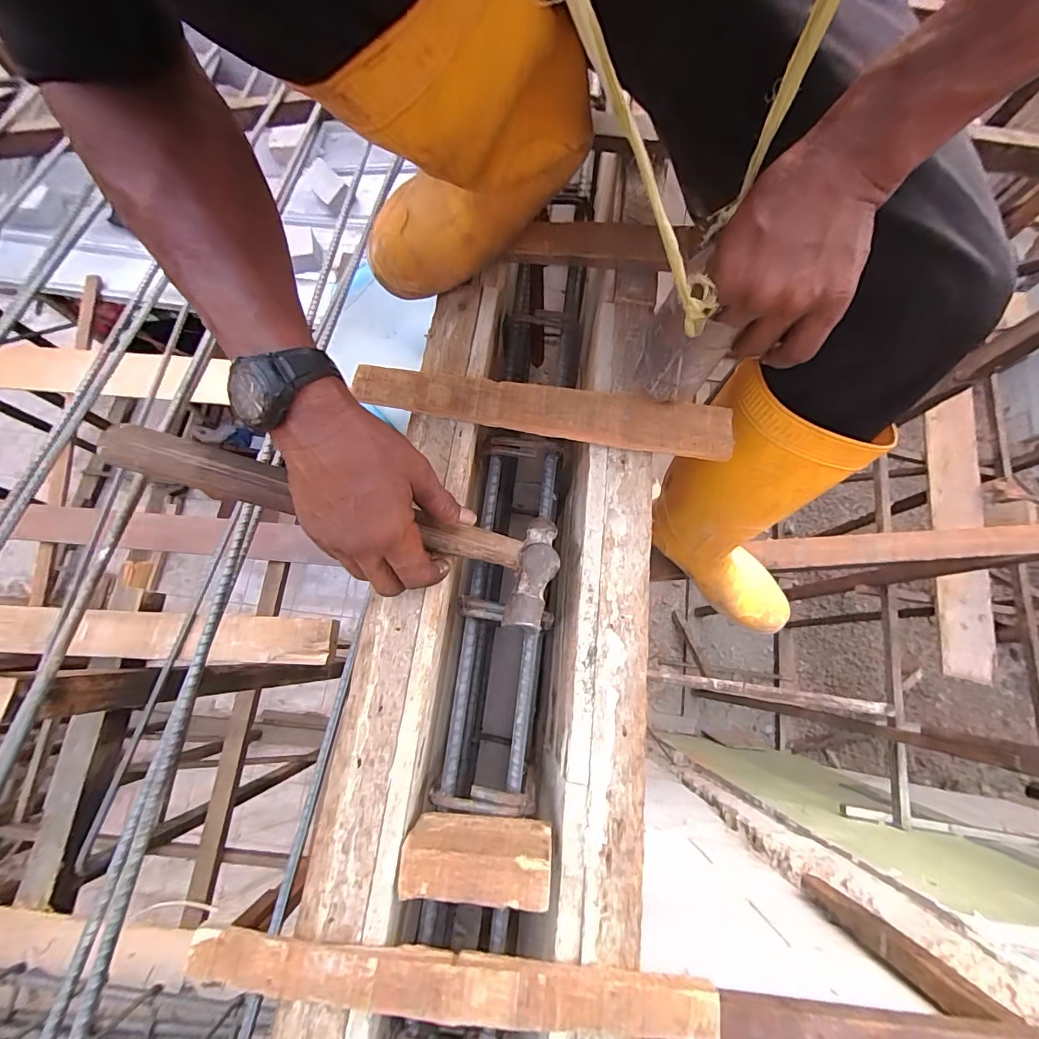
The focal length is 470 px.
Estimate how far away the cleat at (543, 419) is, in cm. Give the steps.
Edges: (353, 378), (732, 438)
True span parallel to the image plane: about 34.0 cm
Apparent span = sqrt((732 - 353)^2 + (438 - 378)^2) = 384 px
Distance from the camera = focal length * true span / apparent span = 470 * 34.0 / 384 = 41.6 cm
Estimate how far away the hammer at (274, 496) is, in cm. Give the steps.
Edges: (99, 452), (558, 572)
True span parallel to the image plane: about 34.6 cm
Apparent span = sqrt((558 - 99)^2 + (572 - 452)^2) = 474 px
Distance from the camera = focal length * true span / apparent span = 470 * 34.6 / 474 = 34.3 cm
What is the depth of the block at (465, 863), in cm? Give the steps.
Edges: (401, 852), (552, 866)
True span parallel to the image plane: about 10.8 cm
Apparent span = sqrt((552 - 401)^2 + (866 - 852)^2) = 152 px
Distance from the camera = focal length * true span / apparent span = 470 * 10.8 / 152 = 33.4 cm
